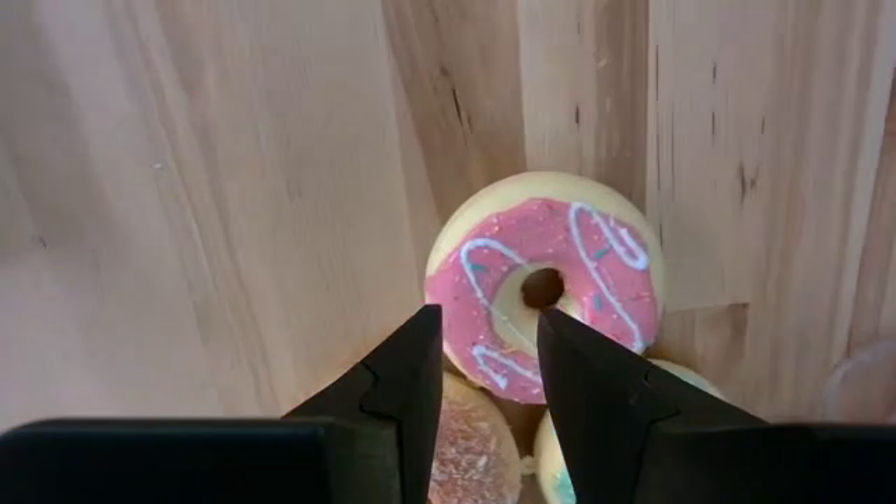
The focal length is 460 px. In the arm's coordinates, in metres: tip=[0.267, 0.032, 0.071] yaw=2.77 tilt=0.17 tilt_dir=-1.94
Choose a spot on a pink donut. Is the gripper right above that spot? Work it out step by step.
Pink donut: at (546, 287)
Where the gripper would land: (482, 292)
Offset right in the image ≈ 0.026 m
Offset up in the image ≈ -0.004 m
Image right, in the arm's axes = (cos(yaw), sin(yaw)) = (cos(2.77), sin(2.77)) = (-0.932, 0.363)
Image up, in the arm's axes = (-sin(yaw), cos(yaw)) = (-0.363, -0.932)
Move = offset right * image right + offset up * image up = 0.026 * (-0.932, 0.363) + (-0.004) * (-0.363, -0.932) = (-0.023, 0.013) m
Goal = tip + move = (0.267, 0.032) + (-0.023, 0.013) = (0.244, 0.045) m
Length of the move = sqrt((-0.023)^2 + 0.013^2) = 0.026 m
Lined up (within 0.02 m)? 0.026 >= 0.02, so no
